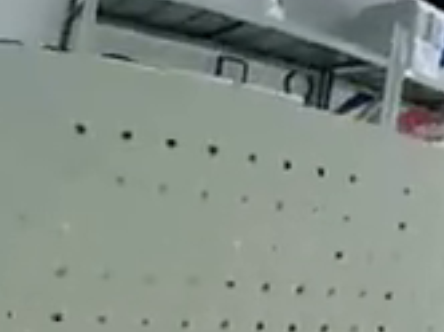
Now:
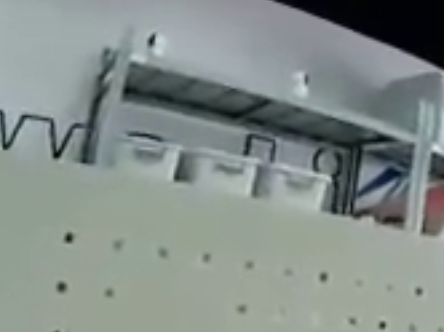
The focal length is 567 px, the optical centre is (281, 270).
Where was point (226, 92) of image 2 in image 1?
[198, 13]
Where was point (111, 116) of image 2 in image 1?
[84, 37]
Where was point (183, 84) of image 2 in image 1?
[156, 5]
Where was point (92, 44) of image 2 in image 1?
out of view
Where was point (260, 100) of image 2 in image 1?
[233, 21]
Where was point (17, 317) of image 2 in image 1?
[29, 207]
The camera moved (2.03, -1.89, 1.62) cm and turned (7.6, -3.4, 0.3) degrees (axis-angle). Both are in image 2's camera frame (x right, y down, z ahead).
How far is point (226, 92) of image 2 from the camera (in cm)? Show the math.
Match in image 1: (198, 13)
Lens distortion: too large to triangulate
Depth by eye ≈ 236.9 cm
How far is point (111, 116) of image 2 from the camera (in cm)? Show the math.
Match in image 1: (84, 37)
Lens distortion: too large to triangulate
Depth by eye ≈ 199.4 cm
